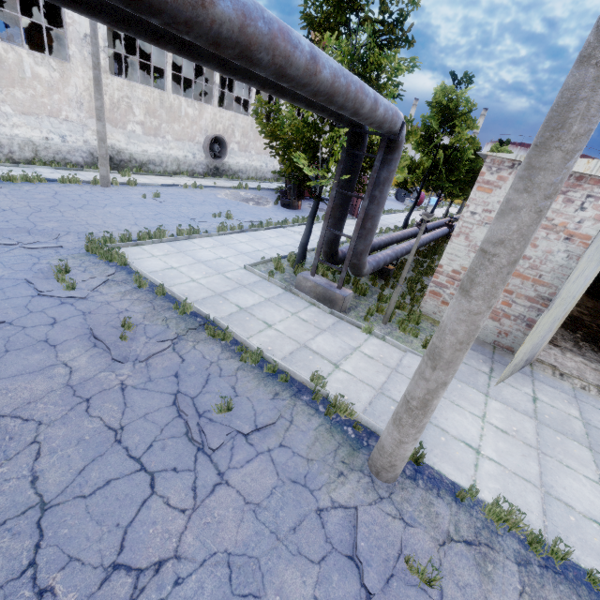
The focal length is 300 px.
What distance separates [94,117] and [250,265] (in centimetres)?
1625

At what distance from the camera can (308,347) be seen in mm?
7145

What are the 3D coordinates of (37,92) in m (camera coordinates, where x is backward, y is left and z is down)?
(-15.70, 13.76, -10.87)

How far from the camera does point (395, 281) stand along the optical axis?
1162 centimetres

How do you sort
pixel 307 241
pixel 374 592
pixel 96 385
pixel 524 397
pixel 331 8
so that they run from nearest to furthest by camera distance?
pixel 374 592, pixel 96 385, pixel 524 397, pixel 331 8, pixel 307 241

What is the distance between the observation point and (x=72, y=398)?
15.2 feet

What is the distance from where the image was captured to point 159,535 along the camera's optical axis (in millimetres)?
3375

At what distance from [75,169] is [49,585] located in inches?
840

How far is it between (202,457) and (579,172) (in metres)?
10.0

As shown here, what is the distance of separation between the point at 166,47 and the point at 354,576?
6.57 meters

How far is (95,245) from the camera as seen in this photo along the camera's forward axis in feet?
29.3

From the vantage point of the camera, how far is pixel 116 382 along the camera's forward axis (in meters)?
5.09

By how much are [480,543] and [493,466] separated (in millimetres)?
1563

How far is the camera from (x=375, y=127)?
6.43 metres

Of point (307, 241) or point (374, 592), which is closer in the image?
point (374, 592)

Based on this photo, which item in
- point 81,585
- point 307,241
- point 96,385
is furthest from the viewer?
point 307,241

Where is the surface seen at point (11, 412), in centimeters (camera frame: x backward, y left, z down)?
(-425, 409, 159)

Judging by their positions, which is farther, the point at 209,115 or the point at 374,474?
the point at 209,115

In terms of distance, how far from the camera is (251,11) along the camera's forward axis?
3.01 m

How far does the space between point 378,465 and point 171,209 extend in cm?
1475

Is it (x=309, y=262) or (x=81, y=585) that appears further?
(x=309, y=262)

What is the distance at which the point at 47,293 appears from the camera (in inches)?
265

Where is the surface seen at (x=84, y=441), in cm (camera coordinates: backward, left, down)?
(-412, 295, 194)
